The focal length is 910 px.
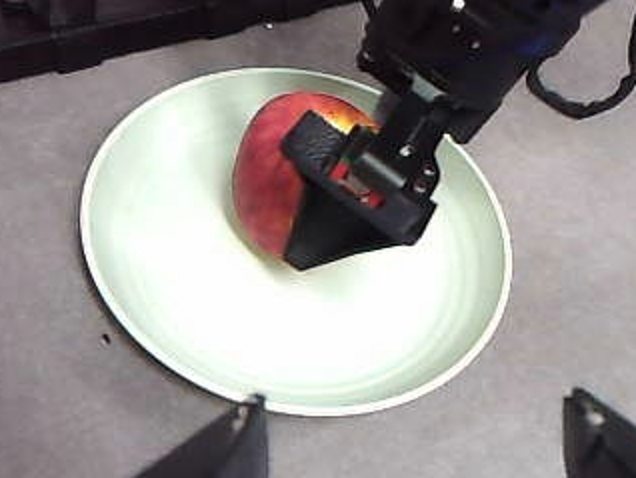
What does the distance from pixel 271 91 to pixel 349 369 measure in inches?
6.27

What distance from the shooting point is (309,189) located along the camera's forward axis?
1.249ft

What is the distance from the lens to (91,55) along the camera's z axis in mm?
486

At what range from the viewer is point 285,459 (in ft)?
1.249

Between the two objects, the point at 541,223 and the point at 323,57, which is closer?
the point at 541,223

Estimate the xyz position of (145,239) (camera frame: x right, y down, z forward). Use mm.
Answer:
(-78, 0, 426)

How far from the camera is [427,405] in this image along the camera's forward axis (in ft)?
1.333

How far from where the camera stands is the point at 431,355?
40.8cm

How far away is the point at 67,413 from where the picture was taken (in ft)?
1.238

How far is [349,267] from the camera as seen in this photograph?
437mm

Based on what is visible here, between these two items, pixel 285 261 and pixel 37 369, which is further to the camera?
pixel 285 261

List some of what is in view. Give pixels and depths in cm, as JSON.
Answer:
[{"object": "green plate", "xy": [193, 311], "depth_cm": 40.9}]

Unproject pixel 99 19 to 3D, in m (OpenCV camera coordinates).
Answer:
(-0.111, -0.113, 0.483)

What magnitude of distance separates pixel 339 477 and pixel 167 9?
0.266 m

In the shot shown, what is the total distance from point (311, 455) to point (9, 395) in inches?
4.82

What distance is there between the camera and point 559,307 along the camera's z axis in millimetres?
452

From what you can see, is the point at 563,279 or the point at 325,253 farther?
the point at 563,279

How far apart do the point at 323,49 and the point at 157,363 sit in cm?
22.4
